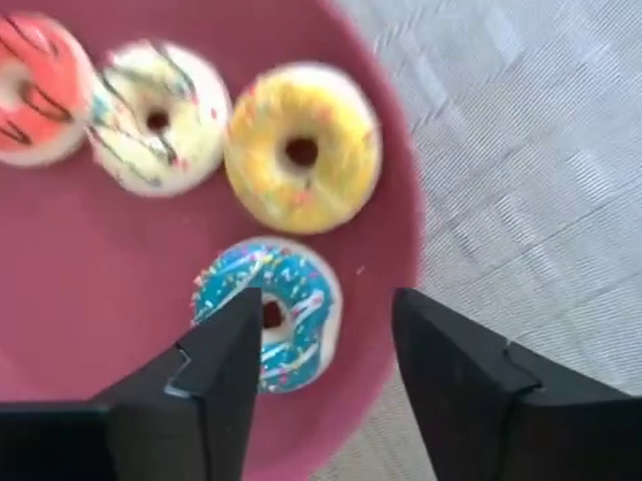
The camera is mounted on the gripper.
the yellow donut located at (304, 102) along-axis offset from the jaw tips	3.4 cm
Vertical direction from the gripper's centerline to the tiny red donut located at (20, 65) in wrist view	Up
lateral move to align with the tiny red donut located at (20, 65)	Left: 10.2 cm
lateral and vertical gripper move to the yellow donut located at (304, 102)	Left: 0.8 cm; up: 4.8 cm
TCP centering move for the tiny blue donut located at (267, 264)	Left: 1.9 cm; up: 0.2 cm
